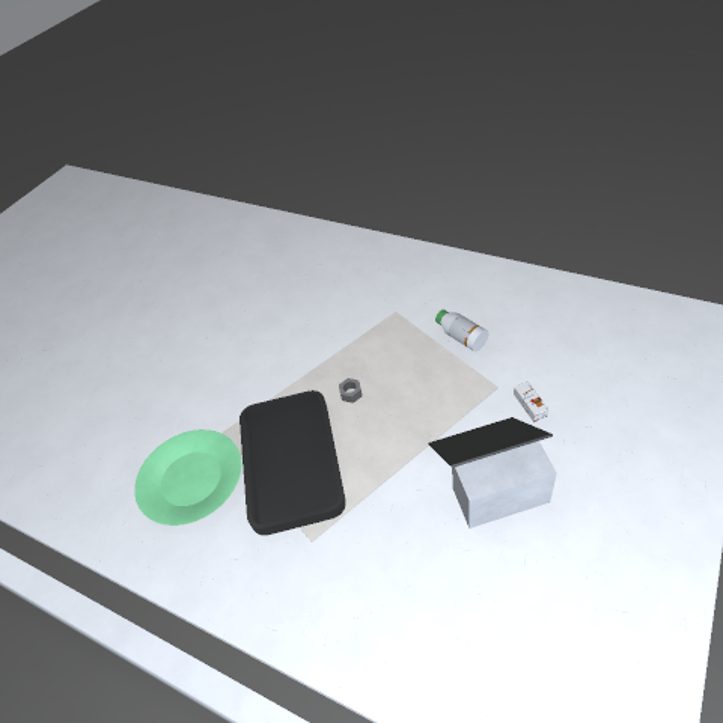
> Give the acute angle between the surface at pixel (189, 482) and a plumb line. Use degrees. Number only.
90
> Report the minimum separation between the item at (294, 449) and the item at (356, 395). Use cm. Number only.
2.9
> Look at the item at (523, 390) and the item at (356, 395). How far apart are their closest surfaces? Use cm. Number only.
27.2
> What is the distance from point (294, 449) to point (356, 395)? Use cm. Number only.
14.6
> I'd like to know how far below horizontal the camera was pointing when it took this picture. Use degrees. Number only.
49
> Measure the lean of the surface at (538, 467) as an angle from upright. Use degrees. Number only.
90
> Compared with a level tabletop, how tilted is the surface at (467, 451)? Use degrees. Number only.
45
